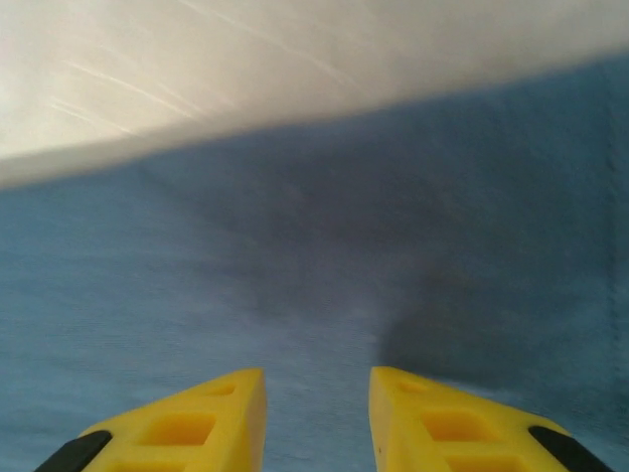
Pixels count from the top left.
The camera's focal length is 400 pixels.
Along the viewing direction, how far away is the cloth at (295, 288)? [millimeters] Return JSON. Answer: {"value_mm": 103}
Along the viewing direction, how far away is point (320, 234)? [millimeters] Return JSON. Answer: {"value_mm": 94}
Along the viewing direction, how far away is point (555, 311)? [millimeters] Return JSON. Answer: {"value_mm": 87}
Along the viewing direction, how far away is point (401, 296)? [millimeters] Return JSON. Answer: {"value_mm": 96}
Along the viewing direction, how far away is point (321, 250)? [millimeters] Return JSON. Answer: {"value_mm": 96}
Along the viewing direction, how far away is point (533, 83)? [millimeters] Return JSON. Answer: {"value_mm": 69}
